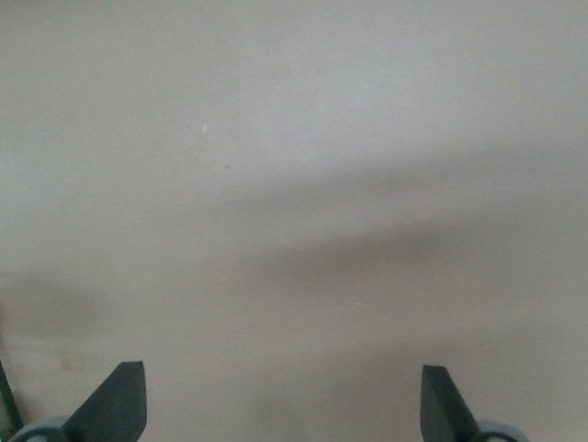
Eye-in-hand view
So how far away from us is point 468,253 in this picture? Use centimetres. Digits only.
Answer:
50.8
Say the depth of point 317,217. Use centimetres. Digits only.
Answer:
51.9
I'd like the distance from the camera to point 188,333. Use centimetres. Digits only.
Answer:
56.2
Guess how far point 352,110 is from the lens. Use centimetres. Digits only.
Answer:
49.4
